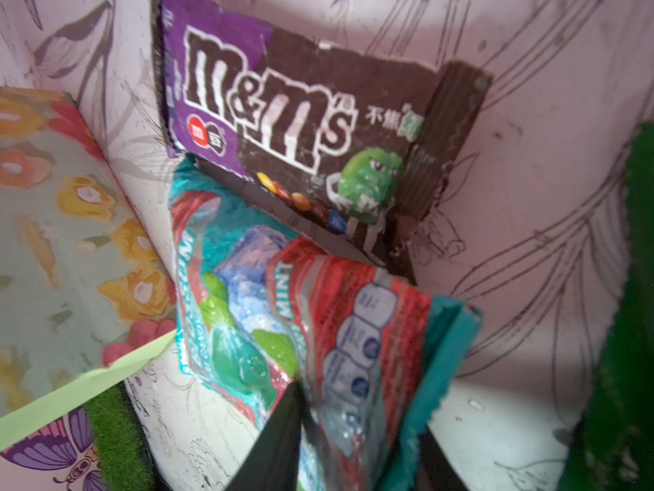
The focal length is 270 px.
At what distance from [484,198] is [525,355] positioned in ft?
0.151

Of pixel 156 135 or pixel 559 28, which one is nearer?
pixel 559 28

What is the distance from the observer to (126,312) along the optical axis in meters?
0.194

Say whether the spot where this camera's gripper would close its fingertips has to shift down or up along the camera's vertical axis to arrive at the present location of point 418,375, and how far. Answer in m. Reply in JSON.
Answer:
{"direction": "up", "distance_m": 0.021}

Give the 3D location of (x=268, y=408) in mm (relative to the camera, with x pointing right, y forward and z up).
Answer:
(-20, 99, -53)

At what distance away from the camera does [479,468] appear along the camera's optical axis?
0.329 ft

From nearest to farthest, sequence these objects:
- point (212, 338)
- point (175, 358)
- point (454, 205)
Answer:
point (454, 205) → point (212, 338) → point (175, 358)

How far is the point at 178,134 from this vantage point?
0.391ft

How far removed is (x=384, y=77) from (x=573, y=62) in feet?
0.137

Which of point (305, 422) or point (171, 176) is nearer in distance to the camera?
point (305, 422)

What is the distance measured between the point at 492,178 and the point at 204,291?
9.9cm

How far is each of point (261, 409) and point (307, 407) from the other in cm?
3.1

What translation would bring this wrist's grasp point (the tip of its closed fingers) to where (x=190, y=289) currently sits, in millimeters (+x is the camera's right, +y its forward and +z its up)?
(-57, 11, 34)

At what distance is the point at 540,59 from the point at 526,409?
92mm

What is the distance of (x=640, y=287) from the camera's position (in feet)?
0.187

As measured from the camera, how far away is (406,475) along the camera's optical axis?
6.4 centimetres

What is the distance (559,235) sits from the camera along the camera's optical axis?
67mm

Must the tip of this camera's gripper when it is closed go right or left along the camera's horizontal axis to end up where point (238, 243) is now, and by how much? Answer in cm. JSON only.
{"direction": "left", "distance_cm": 3.6}

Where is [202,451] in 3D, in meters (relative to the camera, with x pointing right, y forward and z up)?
(-0.130, 0.304, -0.202)

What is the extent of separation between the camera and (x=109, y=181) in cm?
22.7

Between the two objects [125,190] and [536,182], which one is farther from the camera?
[125,190]

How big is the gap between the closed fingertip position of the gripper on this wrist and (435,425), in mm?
42

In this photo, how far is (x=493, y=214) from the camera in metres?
0.075

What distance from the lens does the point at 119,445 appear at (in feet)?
1.743

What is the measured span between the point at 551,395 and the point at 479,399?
0.071ft

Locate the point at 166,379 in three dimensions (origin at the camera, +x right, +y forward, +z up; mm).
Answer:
(-170, 309, -133)

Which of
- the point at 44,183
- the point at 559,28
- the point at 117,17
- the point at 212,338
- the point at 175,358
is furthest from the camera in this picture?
the point at 175,358
